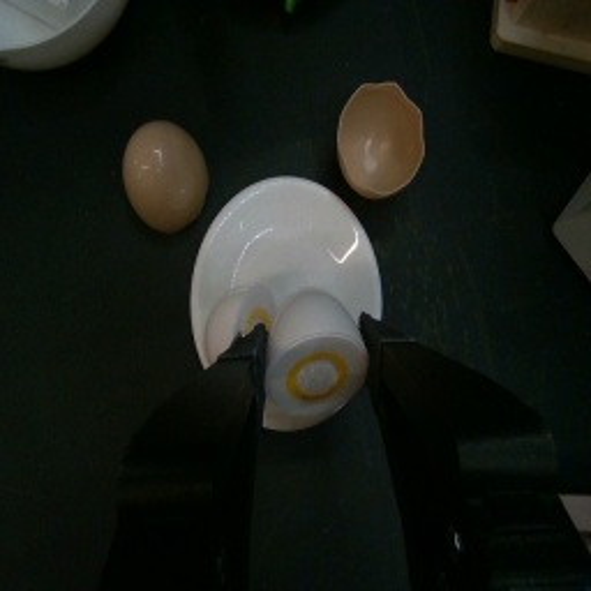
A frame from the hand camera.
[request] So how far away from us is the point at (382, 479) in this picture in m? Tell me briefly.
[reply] 0.203 meters, roughly.
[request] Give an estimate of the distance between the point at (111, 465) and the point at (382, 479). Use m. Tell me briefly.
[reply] Roughly 0.150 meters in a straight line.
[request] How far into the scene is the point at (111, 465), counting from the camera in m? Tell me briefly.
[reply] It's roughly 0.199 meters from the lens.
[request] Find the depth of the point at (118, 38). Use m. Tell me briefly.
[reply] The point at (118, 38) sits about 0.226 meters away.
